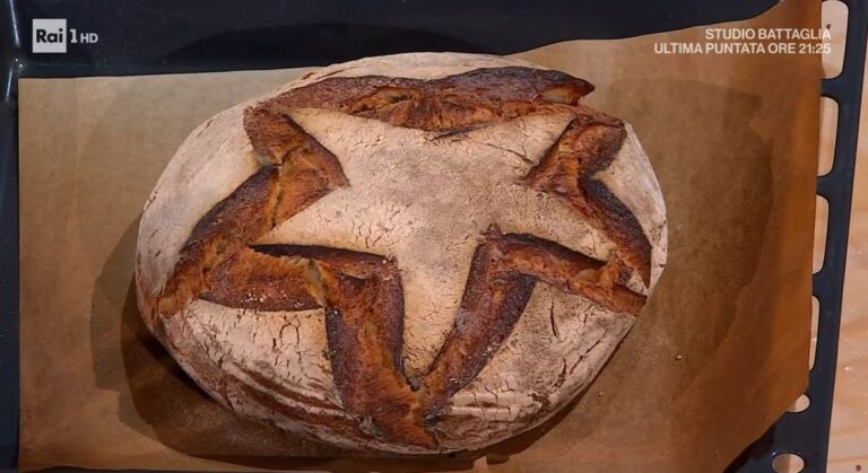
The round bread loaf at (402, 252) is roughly 28.0 cm across.
